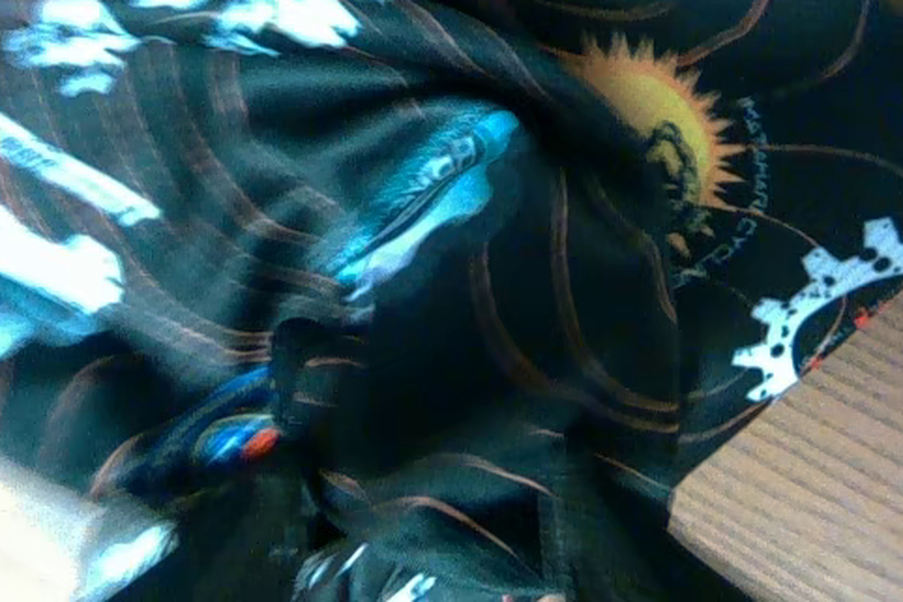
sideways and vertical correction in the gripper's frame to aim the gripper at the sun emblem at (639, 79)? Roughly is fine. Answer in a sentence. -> The in-plane displacement from the gripper axis to the sun emblem at (639, 79) amounts to 36 mm to the right and 57 mm up.
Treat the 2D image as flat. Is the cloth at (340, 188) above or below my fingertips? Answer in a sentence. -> In the 2D image, the cloth at (340, 188) is above the fingertips.
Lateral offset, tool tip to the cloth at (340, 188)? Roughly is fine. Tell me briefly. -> Looks like 15 mm to the left.
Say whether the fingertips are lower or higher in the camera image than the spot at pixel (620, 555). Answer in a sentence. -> The fingertips are higher in the camera image.
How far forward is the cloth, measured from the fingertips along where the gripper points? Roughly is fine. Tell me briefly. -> 31 mm along the approach axis.
